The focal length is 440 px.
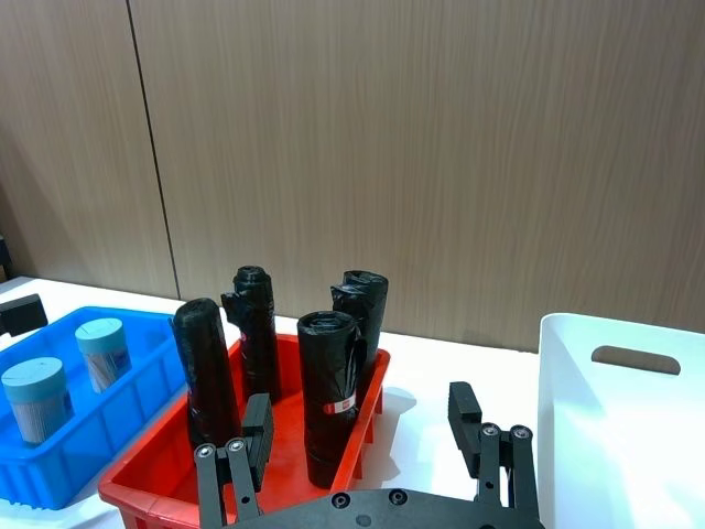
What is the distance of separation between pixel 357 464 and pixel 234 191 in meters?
0.436

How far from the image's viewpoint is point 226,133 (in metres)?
0.627

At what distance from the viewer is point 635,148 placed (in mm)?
480

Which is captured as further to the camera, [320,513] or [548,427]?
[548,427]

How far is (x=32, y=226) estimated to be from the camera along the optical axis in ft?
2.656

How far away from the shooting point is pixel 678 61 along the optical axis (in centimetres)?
44.2

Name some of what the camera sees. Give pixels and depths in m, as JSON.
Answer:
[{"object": "cotton swabs", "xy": [100, 345], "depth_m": 0.489}]

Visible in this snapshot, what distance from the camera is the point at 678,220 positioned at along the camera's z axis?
49.3cm

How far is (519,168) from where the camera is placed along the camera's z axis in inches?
20.64

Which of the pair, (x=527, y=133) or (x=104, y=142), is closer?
(x=527, y=133)

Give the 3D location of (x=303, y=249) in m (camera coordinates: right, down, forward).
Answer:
(-0.071, -0.023, 0.655)

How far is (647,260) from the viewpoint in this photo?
0.518 m

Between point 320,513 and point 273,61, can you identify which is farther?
point 273,61

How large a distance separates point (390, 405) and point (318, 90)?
1.327ft

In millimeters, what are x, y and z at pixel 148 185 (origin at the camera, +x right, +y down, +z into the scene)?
(-328, -129, 700)

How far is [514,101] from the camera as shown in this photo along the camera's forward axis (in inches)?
19.69

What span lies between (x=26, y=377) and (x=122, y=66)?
0.460 metres

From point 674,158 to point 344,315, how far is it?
0.411 meters
